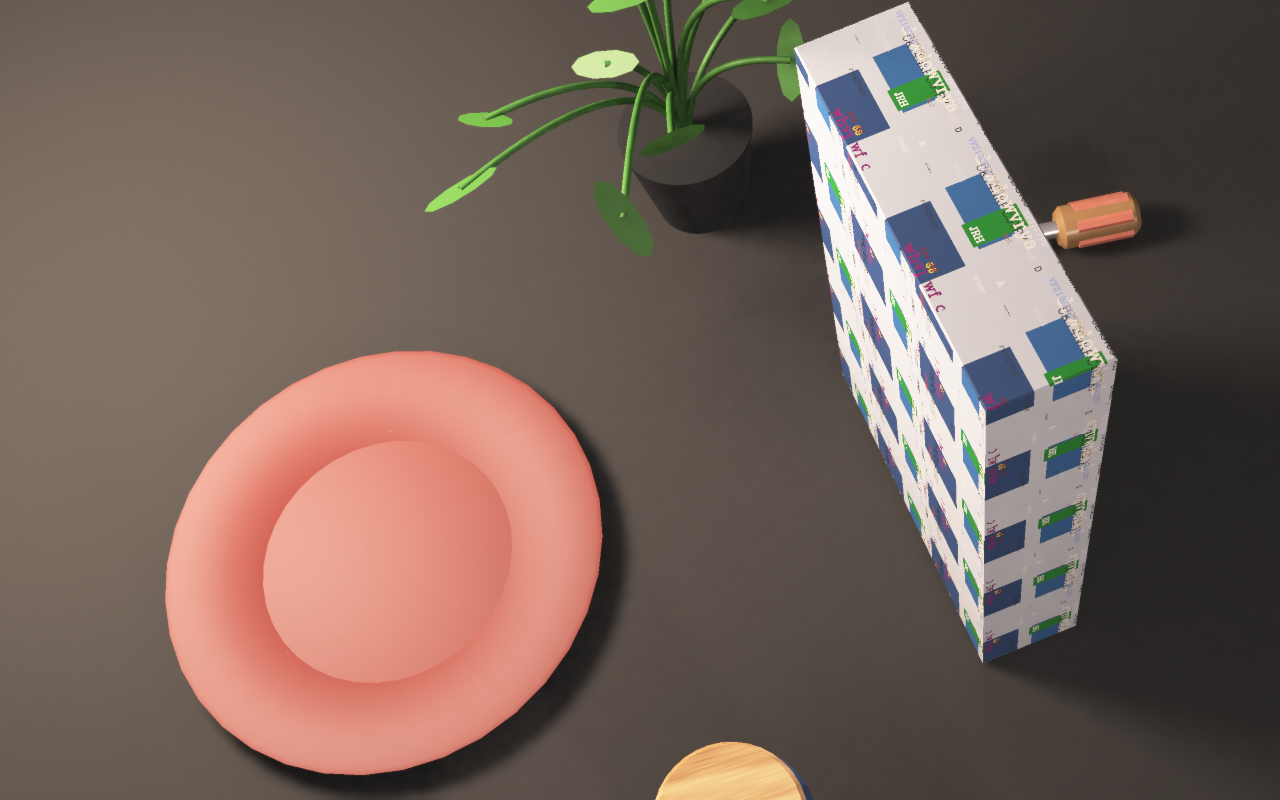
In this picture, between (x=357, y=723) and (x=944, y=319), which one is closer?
(x=944, y=319)

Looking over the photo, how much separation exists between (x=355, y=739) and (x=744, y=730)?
21.2cm

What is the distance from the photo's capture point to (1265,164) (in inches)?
39.35

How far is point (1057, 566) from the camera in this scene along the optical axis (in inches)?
31.71

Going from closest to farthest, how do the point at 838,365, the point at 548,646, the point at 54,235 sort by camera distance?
1. the point at 548,646
2. the point at 838,365
3. the point at 54,235

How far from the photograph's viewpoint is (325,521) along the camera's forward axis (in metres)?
0.998

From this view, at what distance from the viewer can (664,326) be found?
102.1 centimetres

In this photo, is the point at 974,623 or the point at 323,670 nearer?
the point at 974,623

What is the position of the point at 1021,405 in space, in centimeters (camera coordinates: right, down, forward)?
(14.3, 0.2, 63.6)

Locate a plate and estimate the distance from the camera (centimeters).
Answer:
(383, 562), 97.9 centimeters

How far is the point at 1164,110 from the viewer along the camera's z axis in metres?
1.028

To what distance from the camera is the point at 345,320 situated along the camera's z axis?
1.064 metres

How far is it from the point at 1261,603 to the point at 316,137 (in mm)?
656

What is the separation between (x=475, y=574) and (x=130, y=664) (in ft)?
0.685

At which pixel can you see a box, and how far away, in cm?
[956,329], 64.8 cm

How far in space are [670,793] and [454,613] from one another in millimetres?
224

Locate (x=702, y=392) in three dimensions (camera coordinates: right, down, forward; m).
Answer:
(0.037, -0.004, 0.997)

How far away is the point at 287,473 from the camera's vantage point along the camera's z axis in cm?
101.3

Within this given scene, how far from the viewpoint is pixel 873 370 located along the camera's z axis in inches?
34.00
